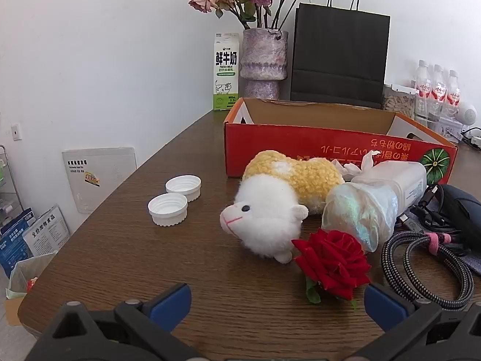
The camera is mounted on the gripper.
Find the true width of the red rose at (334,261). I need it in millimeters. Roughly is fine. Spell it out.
Forty-nine millimetres

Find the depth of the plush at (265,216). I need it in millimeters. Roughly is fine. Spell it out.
Two hundred millimetres

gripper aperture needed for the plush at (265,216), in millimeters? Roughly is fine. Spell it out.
Sixty-one millimetres

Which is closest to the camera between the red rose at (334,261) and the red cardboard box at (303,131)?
The red rose

